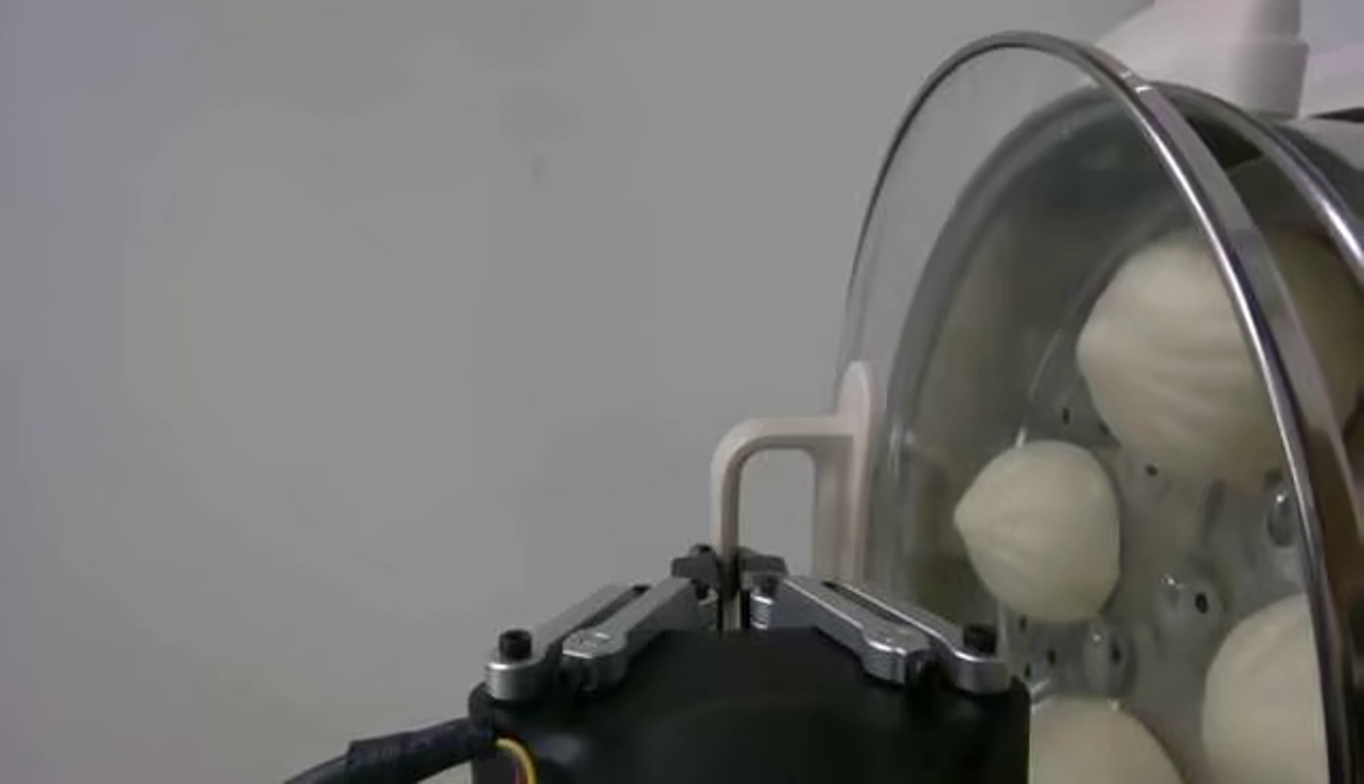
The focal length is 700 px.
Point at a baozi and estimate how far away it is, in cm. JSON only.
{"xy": [1041, 529], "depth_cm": 27.6}
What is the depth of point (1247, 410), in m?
0.185
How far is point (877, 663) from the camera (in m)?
0.155
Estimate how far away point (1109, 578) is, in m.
0.268
